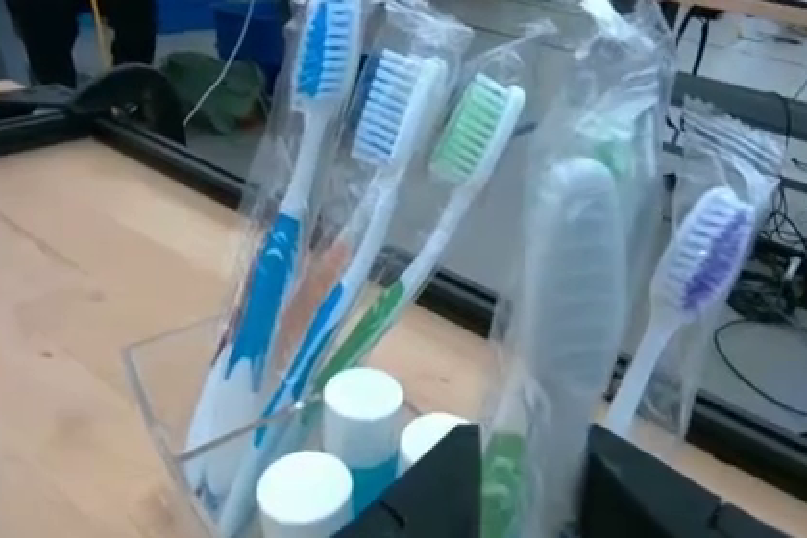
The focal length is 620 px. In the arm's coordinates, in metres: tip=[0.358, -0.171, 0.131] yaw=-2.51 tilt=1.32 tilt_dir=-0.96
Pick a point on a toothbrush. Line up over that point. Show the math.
Toothbrush: pixel (410, 77)
Spot straight below the gripper: (526, 446)
Gap right in the picture ≈ -0.027 m
Gap up in the picture ≈ 0.090 m
Picture right, in the arm's axes = (cos(yaw), sin(yaw)) = (cos(-2.51), sin(-2.51)) = (-0.807, -0.590)
Picture up, in the arm's axes = (-sin(yaw), cos(yaw)) = (0.590, -0.807)
Move = gap right × picture right + gap up × picture up = -0.027 × (-0.807, -0.590) + 0.090 × (0.590, -0.807) = (0.075, -0.057) m
Target = tip + move = (0.358, -0.171) + (0.075, -0.057) = (0.433, -0.228) m
Distance to move = √(0.075² + (-0.057)²) = 0.094 m
Already lined up (within 0.02 m)? 0.094 ≥ 0.02, so no
